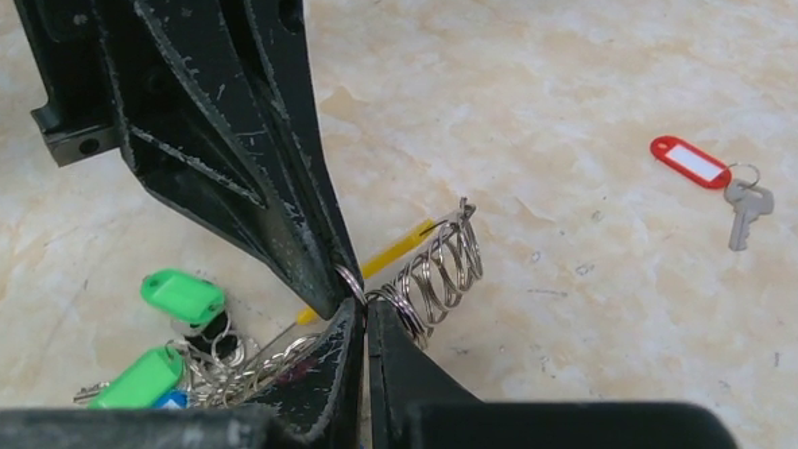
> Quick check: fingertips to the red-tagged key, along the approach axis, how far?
0.16 m
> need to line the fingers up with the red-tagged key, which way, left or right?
right
